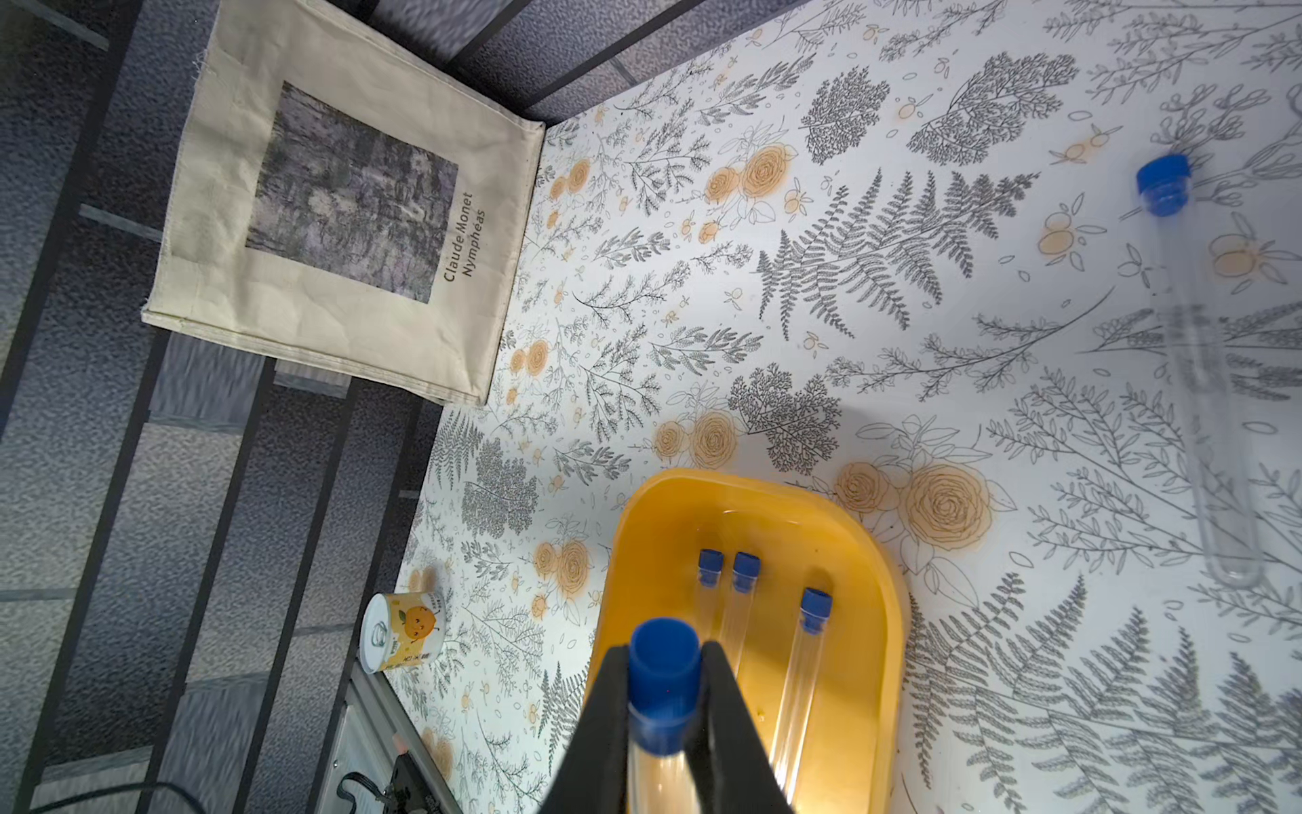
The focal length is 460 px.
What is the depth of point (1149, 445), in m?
0.187
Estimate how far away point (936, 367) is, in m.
0.244
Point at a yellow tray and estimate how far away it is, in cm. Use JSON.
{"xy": [694, 510], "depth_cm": 29.8}
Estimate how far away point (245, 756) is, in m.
0.594
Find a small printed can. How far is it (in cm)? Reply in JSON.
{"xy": [404, 623], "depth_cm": 49.0}
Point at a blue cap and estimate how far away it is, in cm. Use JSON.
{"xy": [666, 646], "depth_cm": 8.6}
